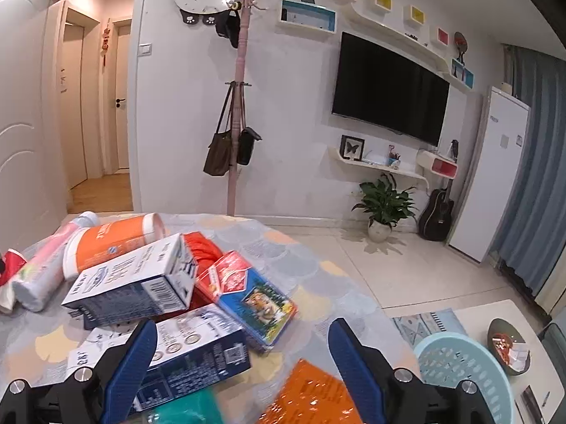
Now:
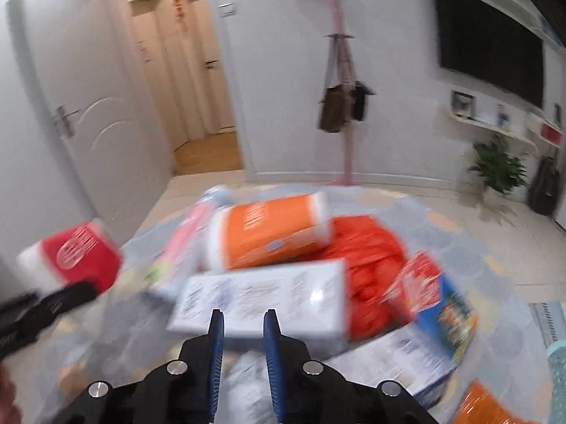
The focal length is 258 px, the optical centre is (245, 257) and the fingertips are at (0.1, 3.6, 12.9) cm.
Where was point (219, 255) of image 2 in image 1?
[74, 259]
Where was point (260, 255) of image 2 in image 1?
[102, 258]
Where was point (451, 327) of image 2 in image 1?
[262, 309]
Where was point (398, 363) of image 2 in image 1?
[192, 327]
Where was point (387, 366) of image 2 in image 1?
[181, 330]
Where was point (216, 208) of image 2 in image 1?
[83, 228]
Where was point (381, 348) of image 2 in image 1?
[182, 319]
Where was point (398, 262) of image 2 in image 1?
[210, 261]
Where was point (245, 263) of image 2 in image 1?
[91, 264]
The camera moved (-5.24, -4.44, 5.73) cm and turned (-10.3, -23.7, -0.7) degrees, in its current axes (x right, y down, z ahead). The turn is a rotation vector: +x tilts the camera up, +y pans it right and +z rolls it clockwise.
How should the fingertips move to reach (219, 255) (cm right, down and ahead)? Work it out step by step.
Same point in image 1: (74, 259)
Lens distortion: large, but it has little effect on this depth
Without the rotation = (74, 259) rotated by (10.3, 23.7, 0.7) degrees = (199, 214)
Shift in y = 214 - 255 = -41 px
Pixels from centre = 214 - 257 = -43 px
Depth = (focal length * move down - pixels from centre * move ahead) / shift = (258 * (-4.44) - (-43) * 5.73) / (-41) = (-1145.52 - (-246.39)) / (-41) = -899.13 / (-41) = 21.9 cm
Right of the camera = (x - centre x) * depth / focal length = (219 - 245) * 21.9 / 258 = -2.2 cm
Down from the camera = (y - centre y) * depth / focal length = (255 - 257) * 21.9 / 258 = -0.2 cm
Offset = (right, down, depth) - fingertips = (-2.2, -0.2, 21.9) - (0.1, 3.6, 12.9) = (-2.3, -3.8, 9.0) cm
Would closing now pinch that exact spot? no
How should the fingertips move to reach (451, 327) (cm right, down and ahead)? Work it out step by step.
Same point in image 1: (262, 309)
Lens distortion: too large to triangulate
Depth by eye: about 14.1 cm
Right of the camera: about 15.4 cm
Down from the camera: about 5.2 cm
Offset = (right, down, depth) - fingertips = (15.4, 5.2, 14.1) - (0.1, 3.6, 12.9) = (15.3, 1.6, 1.2) cm
Would closing now pinch that exact spot? no
